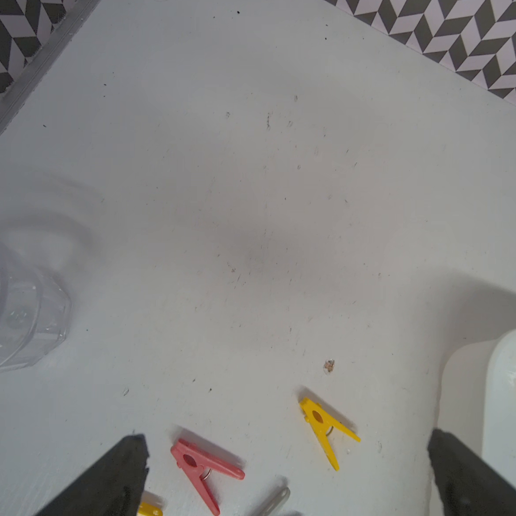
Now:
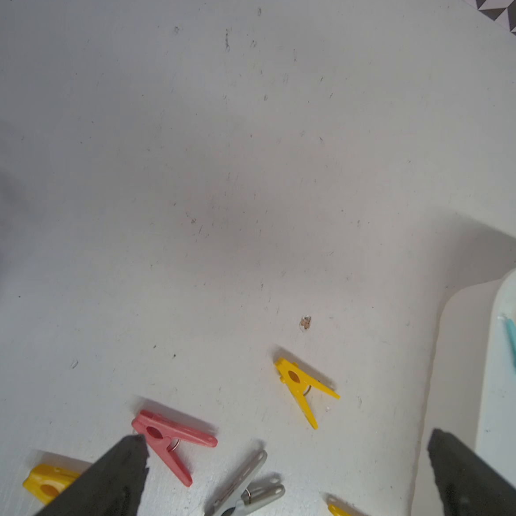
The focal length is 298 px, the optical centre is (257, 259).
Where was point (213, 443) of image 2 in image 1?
[241, 475]
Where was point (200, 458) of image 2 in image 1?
[227, 490]
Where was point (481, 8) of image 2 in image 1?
[490, 88]
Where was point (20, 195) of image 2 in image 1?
[94, 245]
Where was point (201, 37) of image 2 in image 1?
[244, 118]
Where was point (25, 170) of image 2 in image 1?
[100, 225]
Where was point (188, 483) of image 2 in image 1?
[216, 513]
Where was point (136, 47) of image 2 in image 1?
[191, 126]
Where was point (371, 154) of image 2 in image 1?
[389, 215]
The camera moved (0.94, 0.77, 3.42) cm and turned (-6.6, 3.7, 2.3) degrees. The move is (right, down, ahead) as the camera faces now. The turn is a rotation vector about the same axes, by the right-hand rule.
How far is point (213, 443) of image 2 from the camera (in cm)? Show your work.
Same point in image 1: (241, 475)
Lens distortion: small, but non-square pixels can throw off triangulation
Estimated depth ≈ 20.8 cm
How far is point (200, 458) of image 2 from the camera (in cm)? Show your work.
Same point in image 1: (227, 490)
Lens distortion: small, but non-square pixels can throw off triangulation
Estimated depth ≈ 21.1 cm
